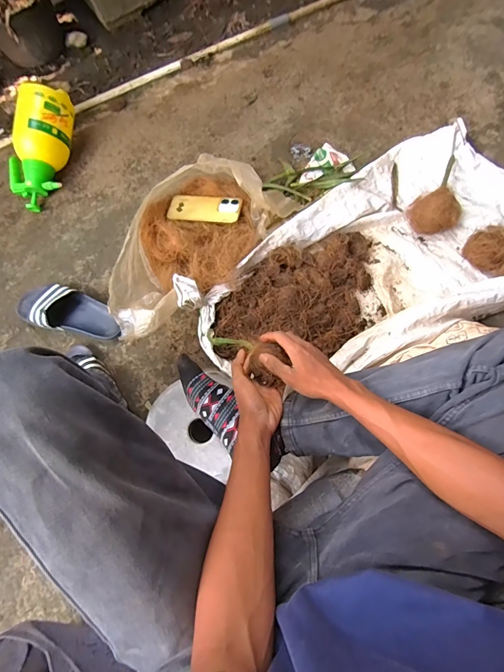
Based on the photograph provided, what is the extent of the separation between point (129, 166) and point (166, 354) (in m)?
0.54

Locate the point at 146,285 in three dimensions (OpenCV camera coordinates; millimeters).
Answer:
(-233, -113, 807)

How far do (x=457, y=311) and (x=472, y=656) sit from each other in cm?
58.0

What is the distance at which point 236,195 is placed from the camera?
0.82 meters

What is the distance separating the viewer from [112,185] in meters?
0.95

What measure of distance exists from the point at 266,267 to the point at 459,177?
1.797ft

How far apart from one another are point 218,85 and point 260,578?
1.18m

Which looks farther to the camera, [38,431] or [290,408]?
[290,408]

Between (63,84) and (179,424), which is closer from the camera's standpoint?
(179,424)

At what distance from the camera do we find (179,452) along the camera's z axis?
2.011ft

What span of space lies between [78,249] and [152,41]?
0.69 metres

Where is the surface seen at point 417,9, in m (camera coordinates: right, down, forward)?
(0.495, -0.974, 1.086)

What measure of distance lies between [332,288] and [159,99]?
76.2 centimetres

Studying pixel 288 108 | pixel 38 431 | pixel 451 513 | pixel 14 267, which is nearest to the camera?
pixel 38 431

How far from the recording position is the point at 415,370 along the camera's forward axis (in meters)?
0.51

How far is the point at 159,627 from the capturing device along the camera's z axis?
32.6 cm

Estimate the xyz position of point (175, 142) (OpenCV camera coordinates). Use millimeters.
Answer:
(-206, -523, 984)

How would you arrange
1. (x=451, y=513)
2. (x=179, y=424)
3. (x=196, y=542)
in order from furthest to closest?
(x=179, y=424)
(x=451, y=513)
(x=196, y=542)

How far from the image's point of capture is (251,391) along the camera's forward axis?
1.721 ft

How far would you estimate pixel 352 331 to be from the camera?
75.8 centimetres

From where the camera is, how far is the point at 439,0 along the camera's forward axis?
42.53 inches

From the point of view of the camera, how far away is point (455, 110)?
38.58 inches

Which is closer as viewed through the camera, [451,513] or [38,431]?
[38,431]
